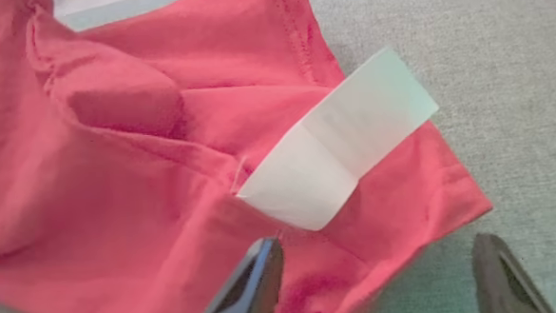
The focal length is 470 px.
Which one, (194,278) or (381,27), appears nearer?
(194,278)

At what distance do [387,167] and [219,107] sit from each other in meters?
0.074

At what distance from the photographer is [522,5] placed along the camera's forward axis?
23.0 centimetres

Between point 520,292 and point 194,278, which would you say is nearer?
point 520,292

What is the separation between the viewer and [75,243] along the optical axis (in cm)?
18.0

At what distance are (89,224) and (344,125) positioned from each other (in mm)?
101

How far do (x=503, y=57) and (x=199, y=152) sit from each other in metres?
0.137

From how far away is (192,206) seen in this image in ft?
0.532

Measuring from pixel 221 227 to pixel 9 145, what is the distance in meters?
0.108

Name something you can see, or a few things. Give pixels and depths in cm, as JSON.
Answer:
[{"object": "white label", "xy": [332, 148], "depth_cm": 13.6}]

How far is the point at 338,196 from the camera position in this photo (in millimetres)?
132

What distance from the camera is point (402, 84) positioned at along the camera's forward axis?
0.135 metres

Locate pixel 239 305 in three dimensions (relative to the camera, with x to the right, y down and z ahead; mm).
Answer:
(-7, 27, 87)

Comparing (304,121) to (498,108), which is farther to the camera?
(498,108)

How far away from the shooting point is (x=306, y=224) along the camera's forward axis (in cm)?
13.4

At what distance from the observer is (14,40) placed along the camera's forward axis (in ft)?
0.726

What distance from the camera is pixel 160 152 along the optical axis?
6.86 inches

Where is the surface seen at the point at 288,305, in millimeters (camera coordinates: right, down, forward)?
(3, 42, 132)
